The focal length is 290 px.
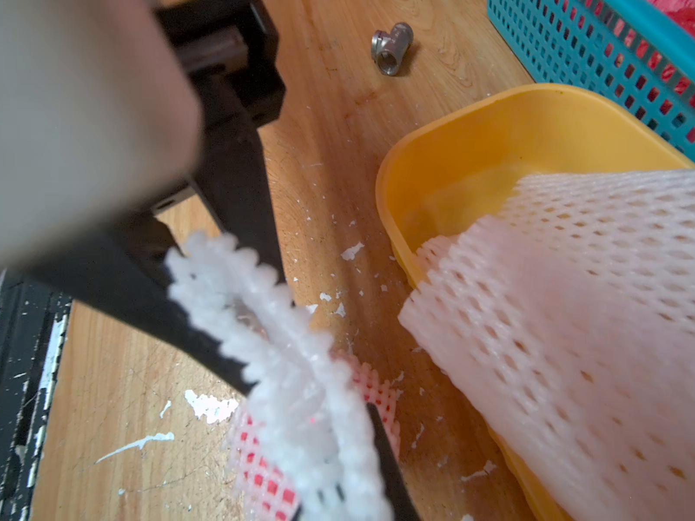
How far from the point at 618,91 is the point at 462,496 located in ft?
0.97

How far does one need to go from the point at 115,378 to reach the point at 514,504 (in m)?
0.27

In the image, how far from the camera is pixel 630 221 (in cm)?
13.1

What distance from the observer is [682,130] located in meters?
0.18

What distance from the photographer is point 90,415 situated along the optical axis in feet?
0.68

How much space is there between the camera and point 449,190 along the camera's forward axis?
24.8 centimetres

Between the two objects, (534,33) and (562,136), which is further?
(534,33)

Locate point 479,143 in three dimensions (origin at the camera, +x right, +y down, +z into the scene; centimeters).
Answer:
(11.0, -9.1, 23.8)

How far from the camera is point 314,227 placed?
25.1 centimetres

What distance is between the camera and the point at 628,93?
0.21 metres

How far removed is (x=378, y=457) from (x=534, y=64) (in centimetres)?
38.5

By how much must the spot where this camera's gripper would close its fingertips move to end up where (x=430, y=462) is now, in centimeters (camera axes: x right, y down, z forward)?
(4.4, 5.8, 7.0)

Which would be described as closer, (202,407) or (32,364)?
(202,407)

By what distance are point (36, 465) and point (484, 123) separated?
387 millimetres

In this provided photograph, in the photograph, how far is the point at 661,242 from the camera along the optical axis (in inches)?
4.76

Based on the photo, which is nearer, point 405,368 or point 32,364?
point 405,368

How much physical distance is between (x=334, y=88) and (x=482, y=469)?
0.35 meters

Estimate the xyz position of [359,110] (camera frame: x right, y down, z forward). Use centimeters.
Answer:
(1.3, -15.0, 31.0)

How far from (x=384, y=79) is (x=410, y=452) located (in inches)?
13.35

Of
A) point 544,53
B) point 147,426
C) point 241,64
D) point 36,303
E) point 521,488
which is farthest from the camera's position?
point 544,53

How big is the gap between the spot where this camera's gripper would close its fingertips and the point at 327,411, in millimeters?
26

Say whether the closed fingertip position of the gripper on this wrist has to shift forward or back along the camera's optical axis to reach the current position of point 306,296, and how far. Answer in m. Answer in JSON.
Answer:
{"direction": "forward", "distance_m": 0.126}

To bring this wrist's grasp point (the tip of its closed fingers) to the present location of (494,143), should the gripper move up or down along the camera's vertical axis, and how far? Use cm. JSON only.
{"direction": "up", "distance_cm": 14.0}

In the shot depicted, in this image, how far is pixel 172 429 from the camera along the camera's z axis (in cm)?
19.6

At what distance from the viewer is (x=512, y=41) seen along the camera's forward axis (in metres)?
0.33

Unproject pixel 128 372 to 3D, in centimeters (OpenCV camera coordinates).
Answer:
(-15.8, 7.6, 21.8)

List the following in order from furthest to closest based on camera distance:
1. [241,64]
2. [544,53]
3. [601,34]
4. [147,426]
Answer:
[544,53] → [601,34] → [147,426] → [241,64]
